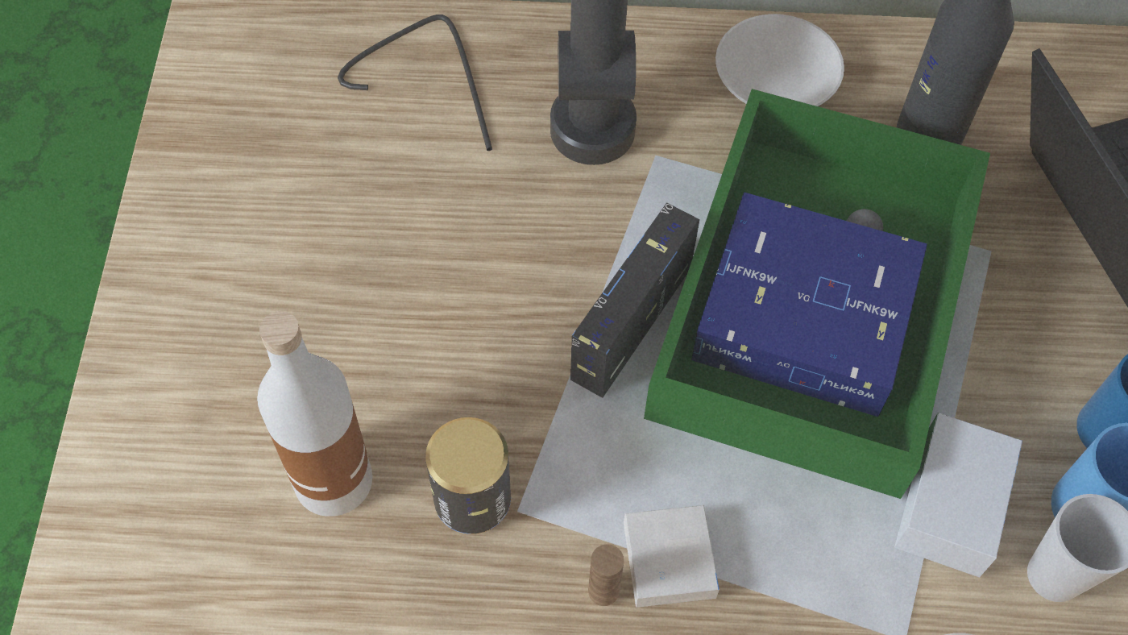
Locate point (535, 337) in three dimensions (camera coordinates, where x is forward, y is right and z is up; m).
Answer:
(1.359, -0.030, -0.020)

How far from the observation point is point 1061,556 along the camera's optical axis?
3.752ft

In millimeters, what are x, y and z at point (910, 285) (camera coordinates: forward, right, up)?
(1320, 347, 32)

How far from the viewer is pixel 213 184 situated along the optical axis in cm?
144.9

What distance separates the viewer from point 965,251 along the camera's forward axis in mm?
1327

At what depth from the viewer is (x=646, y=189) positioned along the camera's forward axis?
145.1 centimetres

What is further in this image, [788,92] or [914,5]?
[914,5]

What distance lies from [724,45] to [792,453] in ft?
1.694

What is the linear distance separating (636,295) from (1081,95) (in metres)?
0.633

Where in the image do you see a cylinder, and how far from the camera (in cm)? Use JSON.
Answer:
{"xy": [605, 574], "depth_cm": 114.5}

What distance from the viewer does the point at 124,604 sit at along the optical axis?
3.985 ft

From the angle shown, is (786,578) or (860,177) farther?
(860,177)

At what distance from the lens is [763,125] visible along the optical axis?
1.452 metres

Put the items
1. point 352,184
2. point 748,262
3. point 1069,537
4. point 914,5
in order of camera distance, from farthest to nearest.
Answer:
point 914,5, point 352,184, point 748,262, point 1069,537

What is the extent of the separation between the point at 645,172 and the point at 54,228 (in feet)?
4.278

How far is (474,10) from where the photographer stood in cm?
158.0

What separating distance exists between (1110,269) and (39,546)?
3.645 feet

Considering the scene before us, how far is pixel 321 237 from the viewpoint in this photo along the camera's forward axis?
55.77 inches
